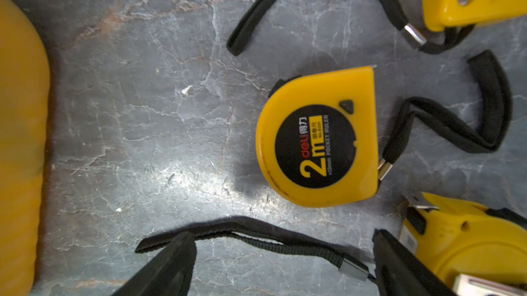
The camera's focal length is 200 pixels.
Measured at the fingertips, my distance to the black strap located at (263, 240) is 0.04 m.
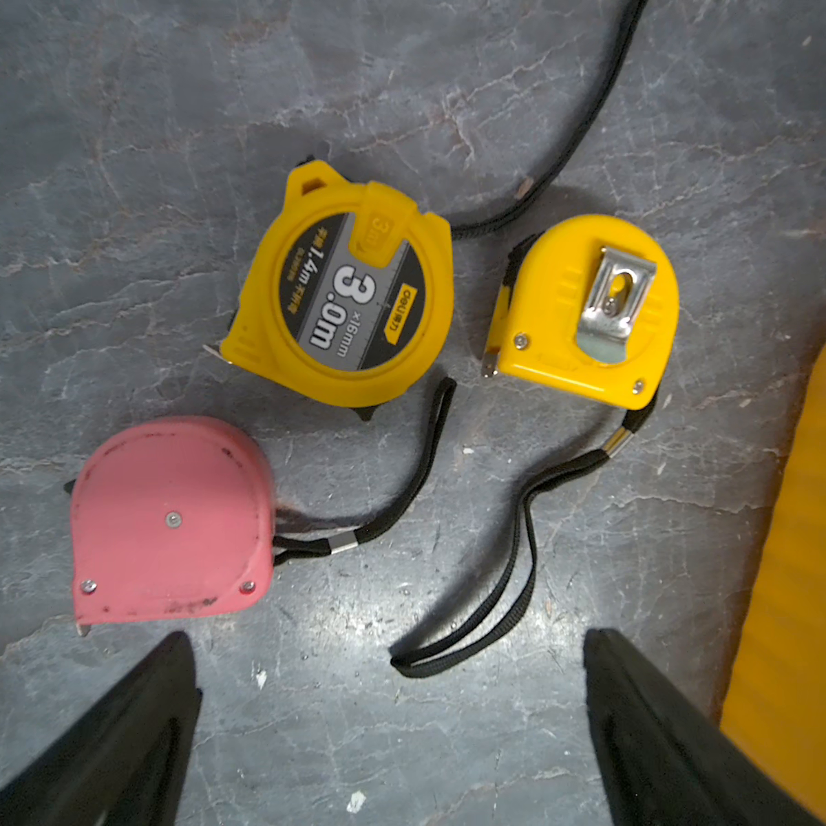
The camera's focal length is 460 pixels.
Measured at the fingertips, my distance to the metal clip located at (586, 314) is 0.11 m.
